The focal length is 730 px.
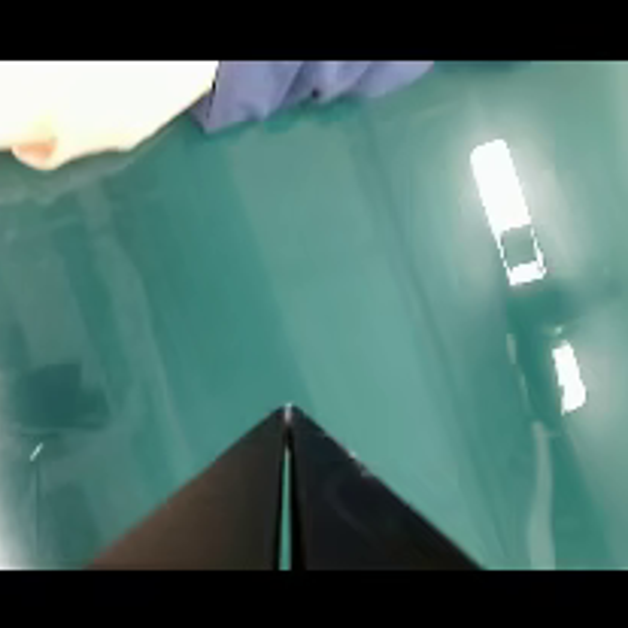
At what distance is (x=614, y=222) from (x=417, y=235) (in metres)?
0.179

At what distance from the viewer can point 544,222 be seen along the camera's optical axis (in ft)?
1.821

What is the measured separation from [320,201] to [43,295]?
186mm

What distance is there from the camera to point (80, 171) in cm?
42.7

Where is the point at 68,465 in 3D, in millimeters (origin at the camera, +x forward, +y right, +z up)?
(404, -138, -85)

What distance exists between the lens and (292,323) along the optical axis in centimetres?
46.8

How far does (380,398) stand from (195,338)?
13.1 centimetres

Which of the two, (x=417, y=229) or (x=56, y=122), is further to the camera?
(x=417, y=229)

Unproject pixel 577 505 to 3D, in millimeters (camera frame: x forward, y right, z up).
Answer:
(538, 193, -140)

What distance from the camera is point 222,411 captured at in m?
0.442

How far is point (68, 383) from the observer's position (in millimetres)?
410

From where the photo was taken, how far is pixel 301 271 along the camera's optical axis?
0.475m

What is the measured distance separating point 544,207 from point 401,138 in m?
0.126

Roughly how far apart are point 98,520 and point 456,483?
0.782 ft

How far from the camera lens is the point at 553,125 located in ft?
1.866

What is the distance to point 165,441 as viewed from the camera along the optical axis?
426mm

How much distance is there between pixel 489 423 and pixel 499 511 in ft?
0.201

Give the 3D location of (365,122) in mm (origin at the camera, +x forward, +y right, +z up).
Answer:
(505, 35, 132)

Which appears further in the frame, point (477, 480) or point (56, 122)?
point (477, 480)

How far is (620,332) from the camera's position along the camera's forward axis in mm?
574
